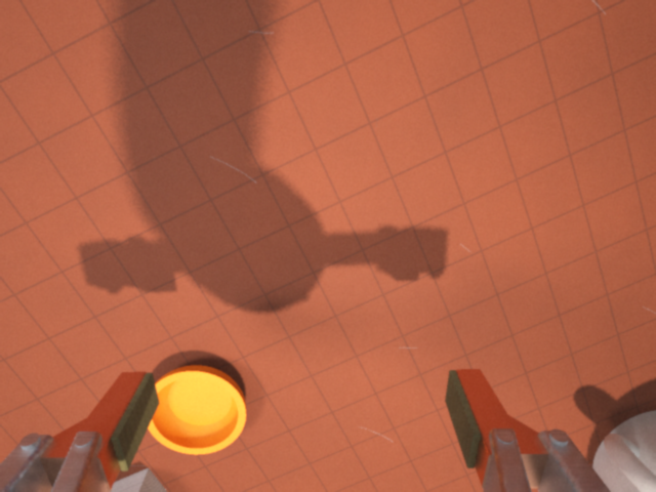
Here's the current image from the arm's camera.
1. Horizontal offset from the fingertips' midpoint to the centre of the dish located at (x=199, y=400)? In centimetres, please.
7.5 cm
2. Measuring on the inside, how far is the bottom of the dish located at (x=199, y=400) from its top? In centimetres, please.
1.1 cm
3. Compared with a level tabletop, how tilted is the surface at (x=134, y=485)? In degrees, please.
90°
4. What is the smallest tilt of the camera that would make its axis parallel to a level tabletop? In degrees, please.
71°
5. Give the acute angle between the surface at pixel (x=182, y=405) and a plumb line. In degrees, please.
90°
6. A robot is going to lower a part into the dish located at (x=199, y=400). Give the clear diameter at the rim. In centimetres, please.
4.3 cm
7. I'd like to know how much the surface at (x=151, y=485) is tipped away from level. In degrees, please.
90°
